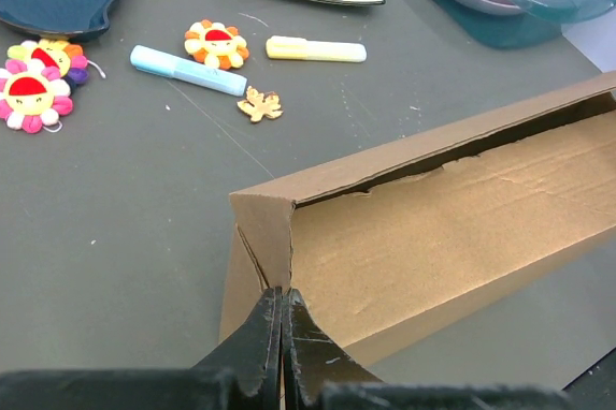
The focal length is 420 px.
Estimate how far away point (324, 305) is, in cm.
15.6
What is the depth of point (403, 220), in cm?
18.1
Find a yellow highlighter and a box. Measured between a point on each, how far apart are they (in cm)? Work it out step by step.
Yellow highlighter: pixel (294, 48), depth ≈ 46.8 cm
Box: pixel (399, 236), depth ≈ 17.6 cm
Gap across the image ≈ 22.0 cm
Depth gap = 46.8 − 17.6 = 29.2 cm
Straight-line distance = √(gap across the image² + depth gap²) = √(22.0² + 29.2²) = 36.6 cm
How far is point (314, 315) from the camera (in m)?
0.15
